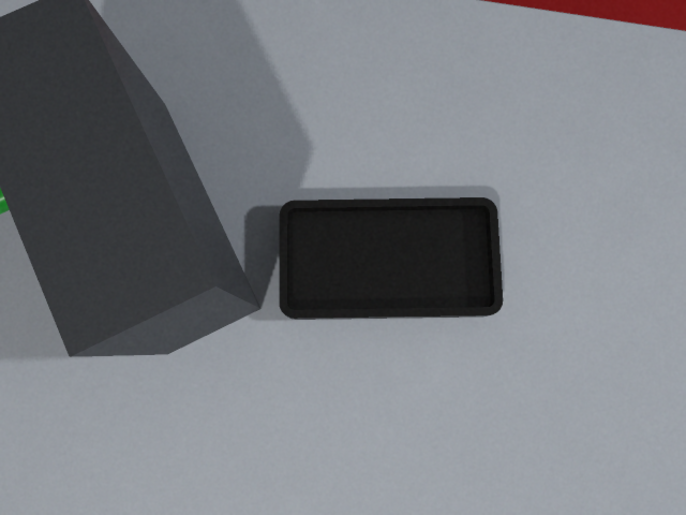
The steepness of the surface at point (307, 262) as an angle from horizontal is 0 deg.
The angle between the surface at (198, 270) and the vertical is 90 deg.
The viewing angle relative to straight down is 9 deg.
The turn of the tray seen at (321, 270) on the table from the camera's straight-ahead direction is 90 deg.
